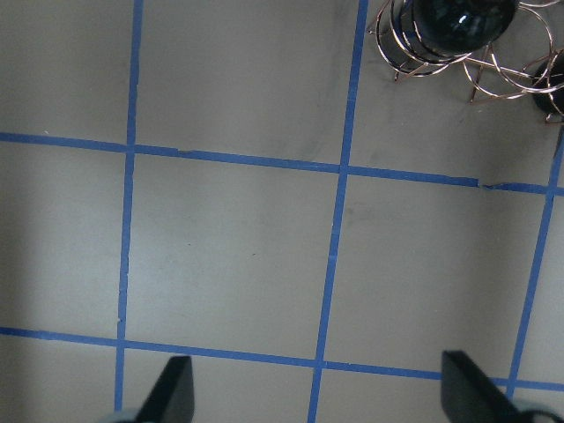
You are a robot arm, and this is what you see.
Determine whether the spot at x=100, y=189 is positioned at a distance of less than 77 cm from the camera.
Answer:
Yes.
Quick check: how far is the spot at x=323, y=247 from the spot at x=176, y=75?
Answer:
25.5 cm.
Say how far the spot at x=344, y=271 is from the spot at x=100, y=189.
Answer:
29.9 cm.
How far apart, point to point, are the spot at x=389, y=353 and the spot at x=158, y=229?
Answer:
31.5 cm.
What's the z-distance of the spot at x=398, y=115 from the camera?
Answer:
45.2 cm.
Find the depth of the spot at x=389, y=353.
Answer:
49.4 cm.
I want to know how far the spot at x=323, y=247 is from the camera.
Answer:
47.6 cm.
